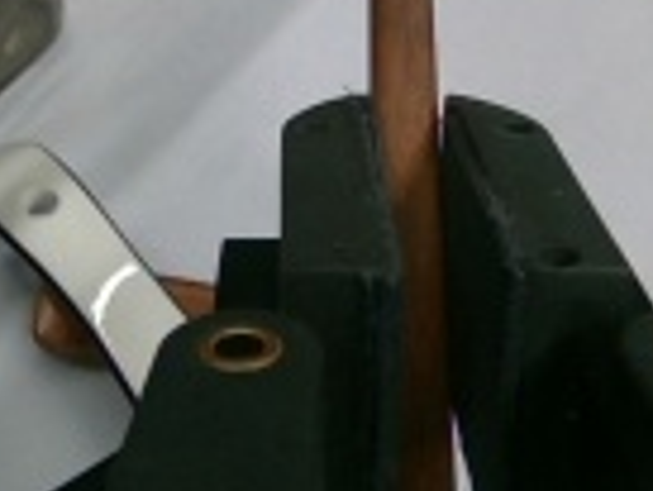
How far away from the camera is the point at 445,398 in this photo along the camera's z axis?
0.301 ft

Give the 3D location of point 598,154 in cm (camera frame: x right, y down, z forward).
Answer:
(5.7, -1.9, 21.7)

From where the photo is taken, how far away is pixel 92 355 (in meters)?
0.170

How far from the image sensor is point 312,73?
21.5 centimetres

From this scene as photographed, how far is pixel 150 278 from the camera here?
0.170 m

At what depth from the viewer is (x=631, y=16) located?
0.788 ft

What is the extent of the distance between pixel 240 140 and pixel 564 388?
0.437 feet

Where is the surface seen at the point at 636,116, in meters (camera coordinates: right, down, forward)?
(0.067, -0.028, 0.224)

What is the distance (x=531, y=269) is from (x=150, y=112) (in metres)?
0.139

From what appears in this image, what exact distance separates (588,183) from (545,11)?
0.047m

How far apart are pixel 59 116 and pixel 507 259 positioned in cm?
13.9

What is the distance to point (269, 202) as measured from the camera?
197 millimetres

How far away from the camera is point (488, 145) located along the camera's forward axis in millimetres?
93

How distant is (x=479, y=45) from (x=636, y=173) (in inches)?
1.73

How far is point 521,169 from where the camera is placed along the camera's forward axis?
0.090 metres

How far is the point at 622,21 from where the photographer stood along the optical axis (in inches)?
9.40

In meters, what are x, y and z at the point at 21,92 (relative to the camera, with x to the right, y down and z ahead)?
(-0.060, -0.030, 0.200)
